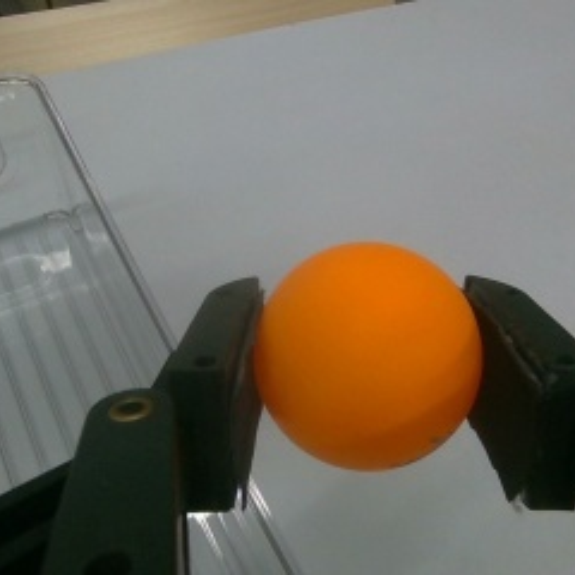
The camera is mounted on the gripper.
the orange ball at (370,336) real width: 0.034 meters
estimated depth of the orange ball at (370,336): 0.068 meters
